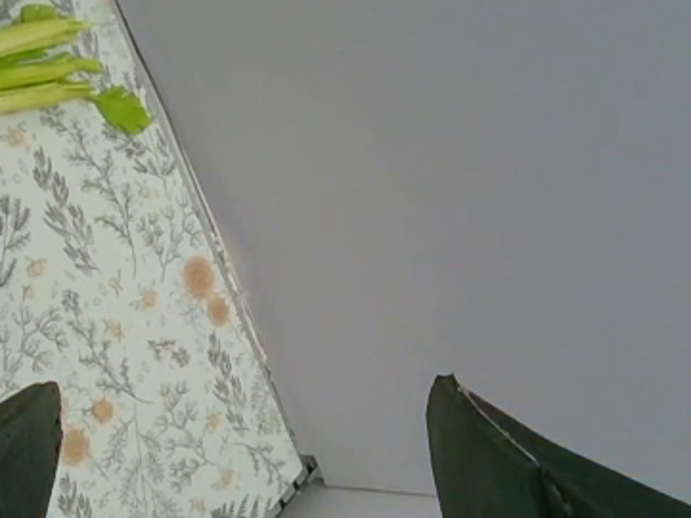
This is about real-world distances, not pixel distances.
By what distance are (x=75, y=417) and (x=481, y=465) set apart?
513 mm

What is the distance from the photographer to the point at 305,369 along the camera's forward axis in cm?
77.4

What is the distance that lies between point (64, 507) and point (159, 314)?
18.4cm

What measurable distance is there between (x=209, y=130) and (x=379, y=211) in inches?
6.95

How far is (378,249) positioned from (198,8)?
0.841 ft

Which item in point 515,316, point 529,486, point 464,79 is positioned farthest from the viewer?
point 515,316

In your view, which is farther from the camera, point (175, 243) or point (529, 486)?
point (175, 243)

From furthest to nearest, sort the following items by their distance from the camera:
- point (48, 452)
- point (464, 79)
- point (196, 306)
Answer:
point (196, 306)
point (464, 79)
point (48, 452)

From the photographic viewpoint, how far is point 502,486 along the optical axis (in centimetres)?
11.0

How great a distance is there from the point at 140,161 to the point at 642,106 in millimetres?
393

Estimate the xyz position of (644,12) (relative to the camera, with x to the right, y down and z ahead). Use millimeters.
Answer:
(184, -153, 501)

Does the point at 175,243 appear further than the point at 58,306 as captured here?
Yes

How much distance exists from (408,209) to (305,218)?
102mm

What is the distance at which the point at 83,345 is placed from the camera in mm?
580

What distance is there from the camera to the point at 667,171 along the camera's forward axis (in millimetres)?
537

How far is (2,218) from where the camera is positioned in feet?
1.737

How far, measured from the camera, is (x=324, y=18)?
23.30 inches

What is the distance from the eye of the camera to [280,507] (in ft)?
2.570

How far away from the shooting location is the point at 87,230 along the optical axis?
0.593 metres

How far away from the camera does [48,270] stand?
55.9cm

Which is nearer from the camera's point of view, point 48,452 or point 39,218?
point 48,452

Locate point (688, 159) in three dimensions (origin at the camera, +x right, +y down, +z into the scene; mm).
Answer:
(224, -65, 529)

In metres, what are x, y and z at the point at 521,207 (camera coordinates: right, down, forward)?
(0.131, -0.038, 0.593)
